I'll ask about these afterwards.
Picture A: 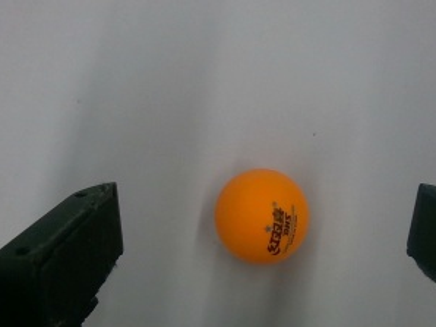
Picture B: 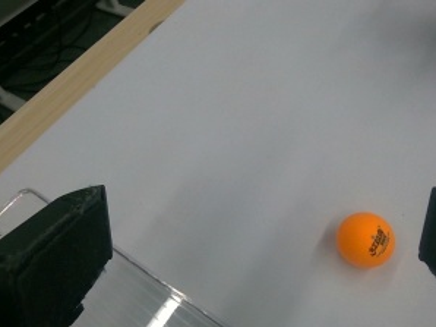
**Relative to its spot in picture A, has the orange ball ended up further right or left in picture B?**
right

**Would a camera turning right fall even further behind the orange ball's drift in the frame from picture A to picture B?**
no

